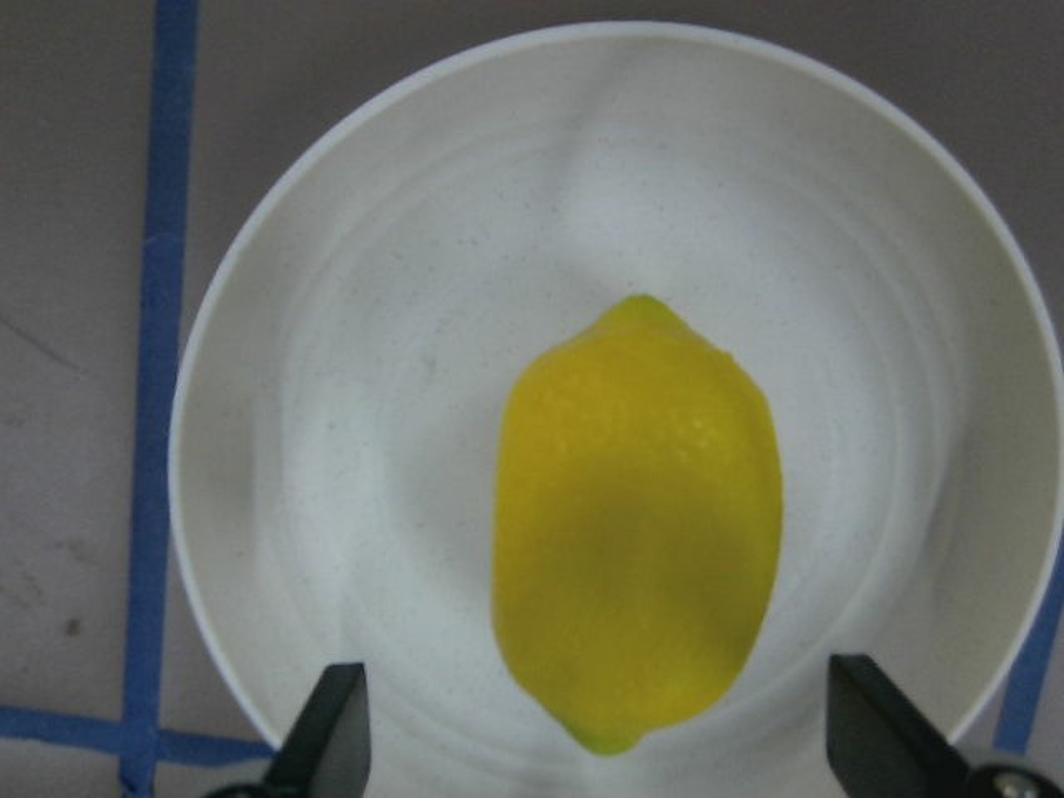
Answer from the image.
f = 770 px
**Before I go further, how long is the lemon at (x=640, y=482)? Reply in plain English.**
About 92 mm.

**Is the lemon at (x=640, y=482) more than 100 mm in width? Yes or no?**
No

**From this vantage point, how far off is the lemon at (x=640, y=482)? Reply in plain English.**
138 mm from the camera.

